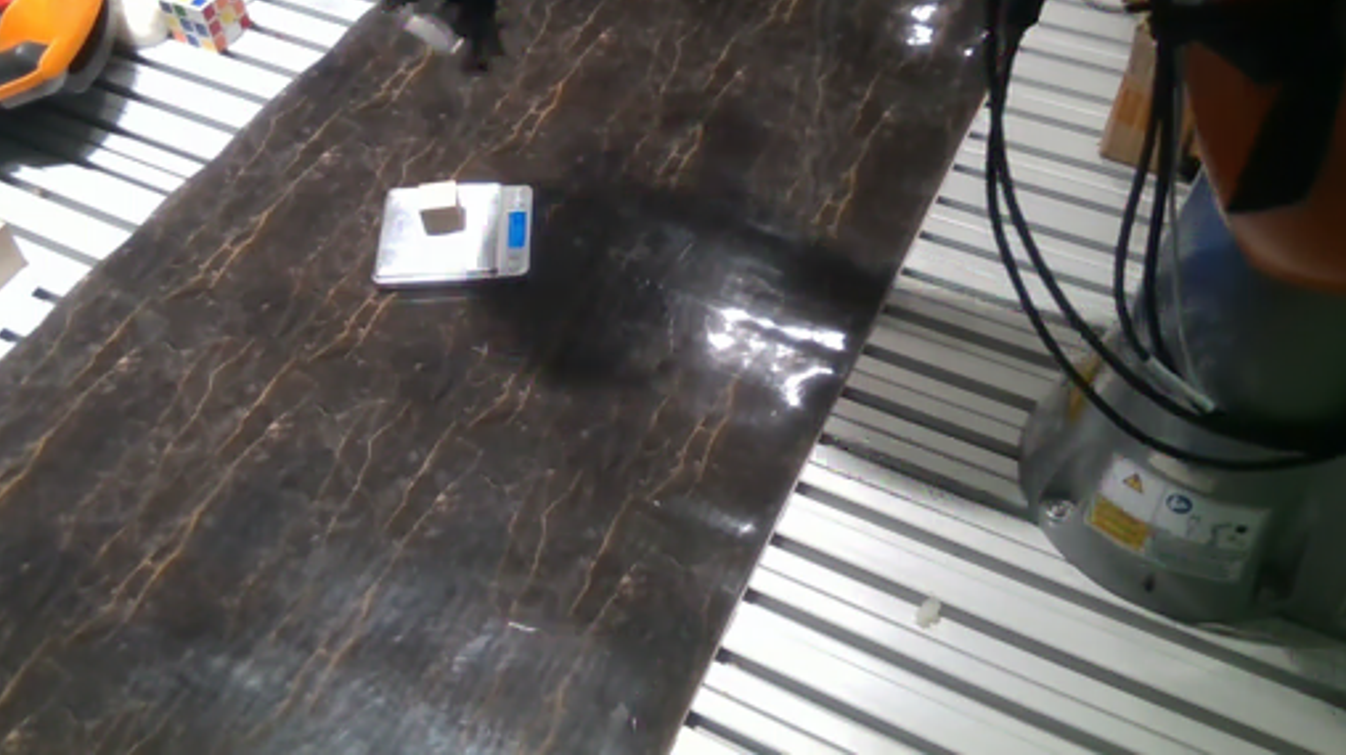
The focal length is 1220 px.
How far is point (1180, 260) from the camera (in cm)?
68.5
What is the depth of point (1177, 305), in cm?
68.0
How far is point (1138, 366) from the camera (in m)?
0.693
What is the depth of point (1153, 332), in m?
0.686
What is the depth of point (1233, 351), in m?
0.661
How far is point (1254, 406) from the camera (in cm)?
65.6
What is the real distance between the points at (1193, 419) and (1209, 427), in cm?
0.9
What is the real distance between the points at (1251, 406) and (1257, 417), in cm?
0.6
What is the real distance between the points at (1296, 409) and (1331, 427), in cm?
2.4
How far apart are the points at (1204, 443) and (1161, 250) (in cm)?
11.1
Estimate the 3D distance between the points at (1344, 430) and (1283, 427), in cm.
3.5
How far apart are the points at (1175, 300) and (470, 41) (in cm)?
47.3
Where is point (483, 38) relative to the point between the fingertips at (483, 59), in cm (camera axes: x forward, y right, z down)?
0.0, 0.0, -1.5
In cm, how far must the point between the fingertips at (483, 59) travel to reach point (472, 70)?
2.5
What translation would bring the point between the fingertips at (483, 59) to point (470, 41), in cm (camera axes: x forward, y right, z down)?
-3.7, -0.4, -0.6
